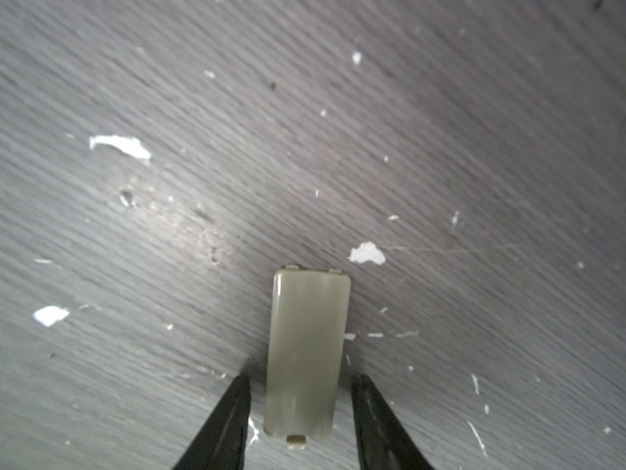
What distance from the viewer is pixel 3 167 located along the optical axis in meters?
0.070

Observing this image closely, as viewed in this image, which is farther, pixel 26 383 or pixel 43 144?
pixel 26 383

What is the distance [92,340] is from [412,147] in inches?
4.65

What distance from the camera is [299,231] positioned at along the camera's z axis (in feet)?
0.260

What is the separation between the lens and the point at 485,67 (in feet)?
0.226

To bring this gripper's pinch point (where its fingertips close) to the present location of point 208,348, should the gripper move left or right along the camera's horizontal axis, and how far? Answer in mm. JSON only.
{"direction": "left", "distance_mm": 32}

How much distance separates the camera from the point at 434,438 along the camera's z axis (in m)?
0.106

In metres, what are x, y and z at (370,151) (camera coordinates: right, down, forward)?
(0.016, -0.022, 0.073)

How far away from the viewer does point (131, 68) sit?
0.213 feet

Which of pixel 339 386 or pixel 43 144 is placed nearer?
pixel 43 144

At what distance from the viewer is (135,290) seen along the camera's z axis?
0.270 ft

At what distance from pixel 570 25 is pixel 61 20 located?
123 millimetres

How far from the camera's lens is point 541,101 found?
0.236ft

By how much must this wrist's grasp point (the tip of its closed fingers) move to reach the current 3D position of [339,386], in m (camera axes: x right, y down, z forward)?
(0.014, 0.001, 0.004)

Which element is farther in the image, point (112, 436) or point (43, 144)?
point (112, 436)

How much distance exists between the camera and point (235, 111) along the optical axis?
69 mm

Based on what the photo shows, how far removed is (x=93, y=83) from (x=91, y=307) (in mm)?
64

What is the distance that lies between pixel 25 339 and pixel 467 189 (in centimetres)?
15.1

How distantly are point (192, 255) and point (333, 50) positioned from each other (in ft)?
0.217

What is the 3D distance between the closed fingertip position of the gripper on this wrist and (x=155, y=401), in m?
0.055

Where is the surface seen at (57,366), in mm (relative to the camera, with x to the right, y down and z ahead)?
(-91, 44, 90)

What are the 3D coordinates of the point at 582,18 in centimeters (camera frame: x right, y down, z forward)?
(6.5, -4.9, 6.7)

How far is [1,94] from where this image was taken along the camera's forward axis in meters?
0.065

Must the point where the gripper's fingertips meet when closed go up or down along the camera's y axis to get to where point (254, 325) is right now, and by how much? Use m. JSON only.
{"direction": "up", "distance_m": 0.023}
